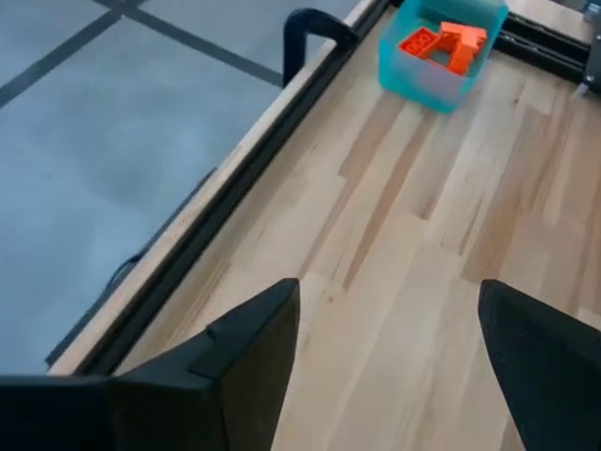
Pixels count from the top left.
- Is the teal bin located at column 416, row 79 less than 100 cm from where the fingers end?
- yep
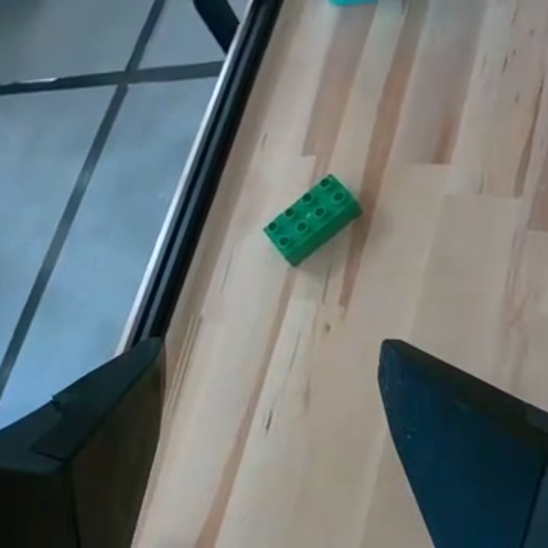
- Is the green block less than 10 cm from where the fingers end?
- nope
